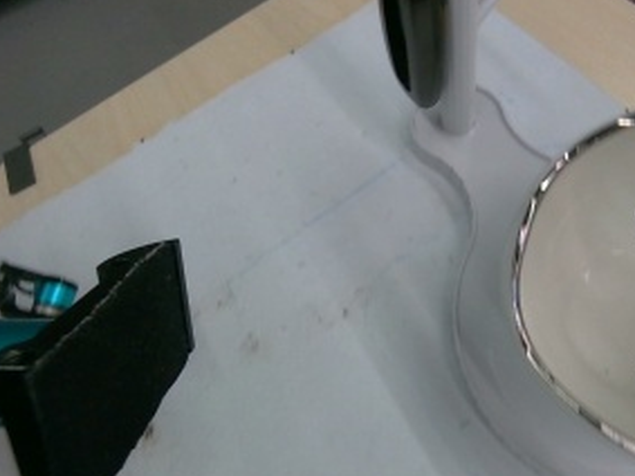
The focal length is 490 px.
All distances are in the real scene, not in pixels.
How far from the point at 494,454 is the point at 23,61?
1.768 m

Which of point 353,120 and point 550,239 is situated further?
point 353,120

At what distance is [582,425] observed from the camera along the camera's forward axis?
20.4 cm

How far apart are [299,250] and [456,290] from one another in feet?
0.320

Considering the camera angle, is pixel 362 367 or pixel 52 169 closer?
pixel 362 367

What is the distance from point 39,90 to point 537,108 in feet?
5.097

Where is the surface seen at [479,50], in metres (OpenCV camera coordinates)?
(0.112, -0.130, 0.326)

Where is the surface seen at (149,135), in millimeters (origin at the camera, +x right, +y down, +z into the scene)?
(-128, -78, 389)

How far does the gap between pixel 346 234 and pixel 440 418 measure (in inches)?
4.56

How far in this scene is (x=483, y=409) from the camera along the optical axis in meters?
0.228

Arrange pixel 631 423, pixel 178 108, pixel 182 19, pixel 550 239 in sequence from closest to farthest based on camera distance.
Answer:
1. pixel 631 423
2. pixel 550 239
3. pixel 178 108
4. pixel 182 19

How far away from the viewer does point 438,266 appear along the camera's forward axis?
269mm

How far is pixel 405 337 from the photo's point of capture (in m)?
0.257

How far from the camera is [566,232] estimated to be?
0.211 m

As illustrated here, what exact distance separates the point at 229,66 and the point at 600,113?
0.278 m

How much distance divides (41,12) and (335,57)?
168.2 centimetres

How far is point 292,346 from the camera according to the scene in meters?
0.271

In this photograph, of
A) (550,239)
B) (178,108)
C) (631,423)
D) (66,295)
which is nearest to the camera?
(631,423)

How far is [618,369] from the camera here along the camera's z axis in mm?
209

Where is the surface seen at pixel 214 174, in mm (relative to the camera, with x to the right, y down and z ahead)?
(-68, -43, 339)

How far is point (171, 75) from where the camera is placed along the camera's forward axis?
16.39 inches

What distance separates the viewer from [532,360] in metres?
0.168

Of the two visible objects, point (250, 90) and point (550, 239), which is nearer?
point (550, 239)
